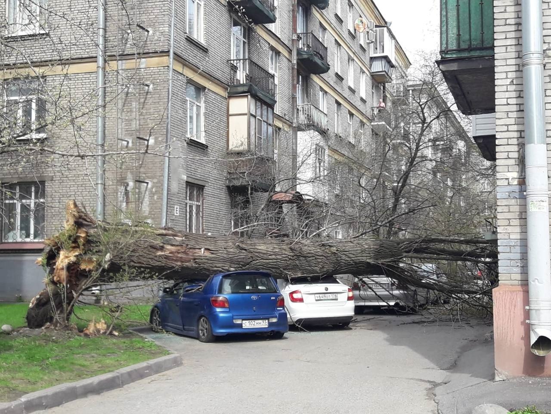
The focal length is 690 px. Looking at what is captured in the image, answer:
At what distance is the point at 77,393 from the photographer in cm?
784

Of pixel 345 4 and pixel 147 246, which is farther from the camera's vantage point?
pixel 345 4

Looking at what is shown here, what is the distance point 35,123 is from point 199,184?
41.0 ft

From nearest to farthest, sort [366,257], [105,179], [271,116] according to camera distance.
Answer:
1. [366,257]
2. [105,179]
3. [271,116]

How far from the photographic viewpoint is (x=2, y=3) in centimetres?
1658

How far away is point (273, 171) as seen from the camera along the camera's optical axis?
23.1 m

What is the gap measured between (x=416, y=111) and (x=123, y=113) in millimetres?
9581

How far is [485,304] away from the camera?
14.4 m

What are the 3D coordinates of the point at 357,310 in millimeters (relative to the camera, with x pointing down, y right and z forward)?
(3005, 2368, 19906)

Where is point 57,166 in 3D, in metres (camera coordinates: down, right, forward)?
(-0.61, -3.30, 10.41)

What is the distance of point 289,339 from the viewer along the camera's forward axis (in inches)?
555

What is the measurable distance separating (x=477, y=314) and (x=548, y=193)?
8052 mm

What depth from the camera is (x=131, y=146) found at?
19.4m

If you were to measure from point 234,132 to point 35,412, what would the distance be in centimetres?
1731

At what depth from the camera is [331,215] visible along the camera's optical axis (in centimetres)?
1933

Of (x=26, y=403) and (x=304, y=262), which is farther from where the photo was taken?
(x=304, y=262)

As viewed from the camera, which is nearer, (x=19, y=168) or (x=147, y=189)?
(x=19, y=168)

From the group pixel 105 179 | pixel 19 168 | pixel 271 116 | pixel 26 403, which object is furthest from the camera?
pixel 271 116

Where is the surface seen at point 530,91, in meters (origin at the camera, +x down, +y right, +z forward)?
(-1.35, 2.98, 8.01)

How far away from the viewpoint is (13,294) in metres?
20.8

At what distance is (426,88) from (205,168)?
25.6 ft

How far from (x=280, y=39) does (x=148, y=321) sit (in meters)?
18.1

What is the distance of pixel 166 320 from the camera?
1483 cm
